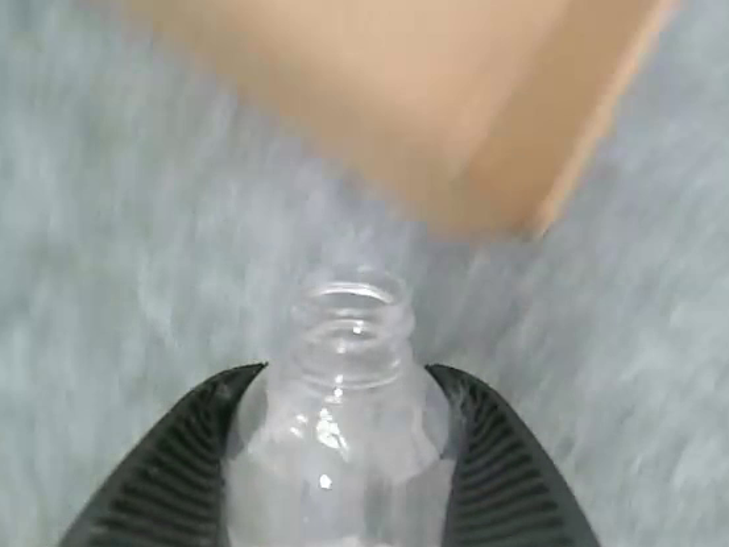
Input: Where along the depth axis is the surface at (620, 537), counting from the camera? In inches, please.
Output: 8.8in
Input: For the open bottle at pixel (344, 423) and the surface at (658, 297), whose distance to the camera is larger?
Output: the surface at (658, 297)
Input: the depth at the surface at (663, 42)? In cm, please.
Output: 23.8cm
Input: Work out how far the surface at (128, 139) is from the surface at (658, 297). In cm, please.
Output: 19.9cm
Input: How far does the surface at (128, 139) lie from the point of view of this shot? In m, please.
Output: 0.175m
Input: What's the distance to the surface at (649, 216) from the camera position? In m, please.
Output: 0.234m
